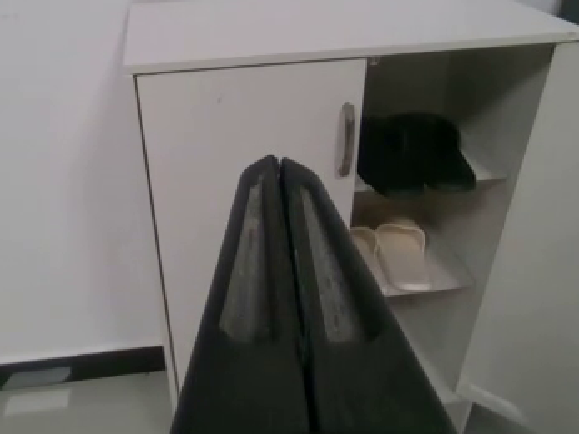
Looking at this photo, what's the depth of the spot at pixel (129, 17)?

Close to 736 mm.

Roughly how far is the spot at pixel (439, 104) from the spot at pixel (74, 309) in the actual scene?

762 mm or so.

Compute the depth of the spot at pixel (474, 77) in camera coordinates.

Somewhere near 821 mm.

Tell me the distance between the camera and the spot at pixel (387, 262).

Estimated at 895 mm.

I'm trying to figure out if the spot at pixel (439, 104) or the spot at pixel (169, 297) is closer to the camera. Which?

The spot at pixel (169, 297) is closer.

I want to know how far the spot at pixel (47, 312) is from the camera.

Roughly 1015 mm from the viewpoint.

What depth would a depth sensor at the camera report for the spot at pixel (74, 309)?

1024 mm, roughly.

